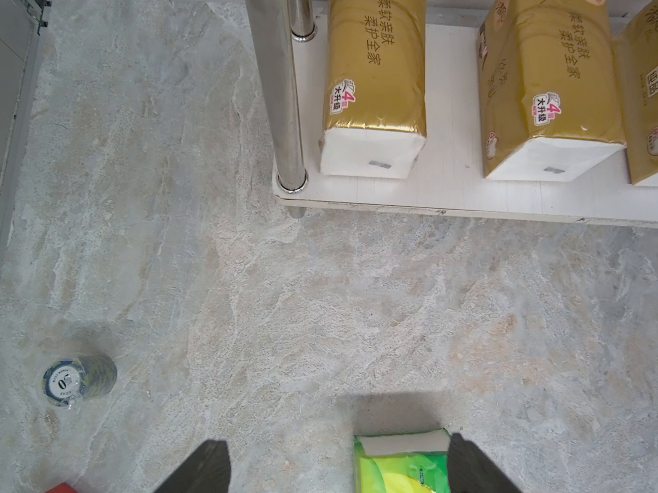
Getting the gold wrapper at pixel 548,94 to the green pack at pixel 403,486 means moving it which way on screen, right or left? left
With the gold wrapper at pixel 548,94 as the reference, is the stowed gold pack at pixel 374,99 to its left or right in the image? left
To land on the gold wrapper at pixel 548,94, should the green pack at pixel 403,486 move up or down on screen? up
